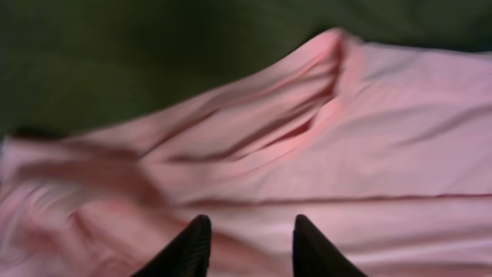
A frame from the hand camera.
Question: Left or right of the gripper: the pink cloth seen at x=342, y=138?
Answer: right

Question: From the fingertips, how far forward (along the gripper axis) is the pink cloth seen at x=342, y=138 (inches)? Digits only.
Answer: 6.5

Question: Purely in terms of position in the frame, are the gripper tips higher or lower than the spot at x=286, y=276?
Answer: higher

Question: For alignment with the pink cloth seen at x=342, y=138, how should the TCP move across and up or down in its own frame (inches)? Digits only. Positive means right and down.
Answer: (3.9, 1.7)

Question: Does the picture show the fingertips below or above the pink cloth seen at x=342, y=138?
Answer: below

